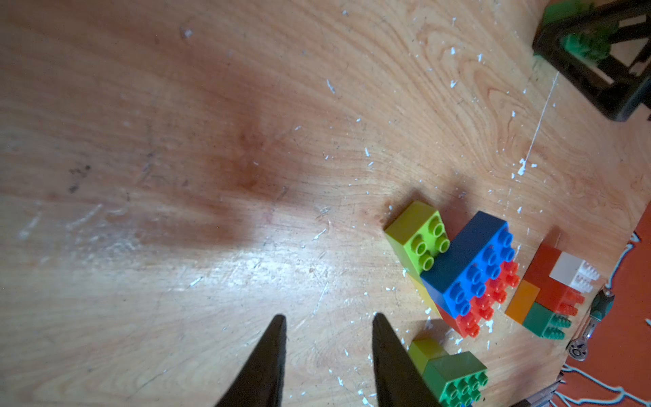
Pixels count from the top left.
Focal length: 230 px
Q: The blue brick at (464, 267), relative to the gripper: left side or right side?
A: Right
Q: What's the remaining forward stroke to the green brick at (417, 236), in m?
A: About 0.055 metres
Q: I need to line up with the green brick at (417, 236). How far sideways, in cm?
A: 5.5 centimetres to the right
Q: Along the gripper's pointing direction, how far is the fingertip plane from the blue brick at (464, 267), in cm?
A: About 4.8 centimetres
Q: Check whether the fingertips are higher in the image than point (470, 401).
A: Yes
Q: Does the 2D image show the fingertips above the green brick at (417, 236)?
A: No
